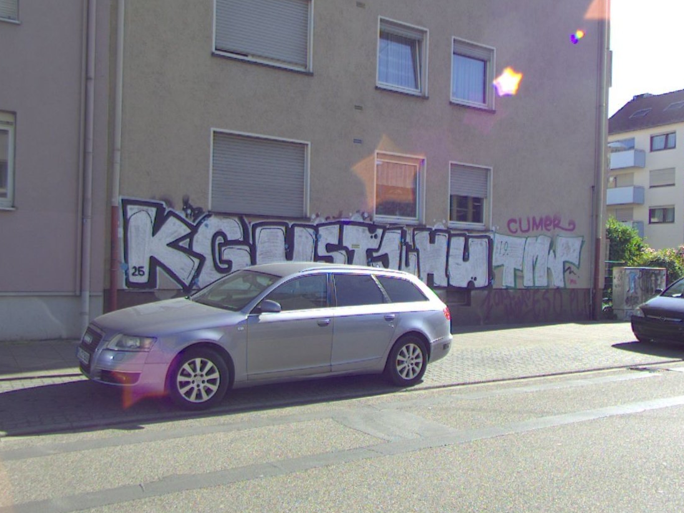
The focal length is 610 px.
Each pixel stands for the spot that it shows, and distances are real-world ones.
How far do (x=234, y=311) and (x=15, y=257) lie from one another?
473cm

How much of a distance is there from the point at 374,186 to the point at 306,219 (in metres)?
4.09

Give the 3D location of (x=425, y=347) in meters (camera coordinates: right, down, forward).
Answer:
(1.08, 1.14, 8.13)

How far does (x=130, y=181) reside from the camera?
10.1 m

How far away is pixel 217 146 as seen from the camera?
36.5ft

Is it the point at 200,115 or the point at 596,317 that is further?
the point at 596,317

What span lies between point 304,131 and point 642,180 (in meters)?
46.1

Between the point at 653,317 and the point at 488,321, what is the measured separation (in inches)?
136

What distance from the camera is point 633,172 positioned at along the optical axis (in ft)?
169

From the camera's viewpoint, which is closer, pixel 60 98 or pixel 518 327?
pixel 60 98

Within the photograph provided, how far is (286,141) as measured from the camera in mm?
11952

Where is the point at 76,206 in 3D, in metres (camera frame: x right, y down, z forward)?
(-4.25, -0.76, 9.55)

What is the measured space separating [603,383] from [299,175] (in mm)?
6585

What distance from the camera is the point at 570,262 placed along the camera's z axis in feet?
55.1

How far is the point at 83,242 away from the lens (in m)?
9.55

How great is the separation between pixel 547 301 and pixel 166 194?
33.9 ft

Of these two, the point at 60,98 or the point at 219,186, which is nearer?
the point at 60,98

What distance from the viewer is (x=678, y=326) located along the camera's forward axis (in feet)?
39.4

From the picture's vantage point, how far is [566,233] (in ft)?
54.7

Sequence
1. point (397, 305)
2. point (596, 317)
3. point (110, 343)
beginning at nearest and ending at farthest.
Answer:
1. point (110, 343)
2. point (397, 305)
3. point (596, 317)

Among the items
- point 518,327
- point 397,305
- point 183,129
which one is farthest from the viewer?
point 518,327

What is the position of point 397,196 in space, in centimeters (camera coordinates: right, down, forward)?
(130, -139, 1479)

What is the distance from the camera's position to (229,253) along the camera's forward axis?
441 inches
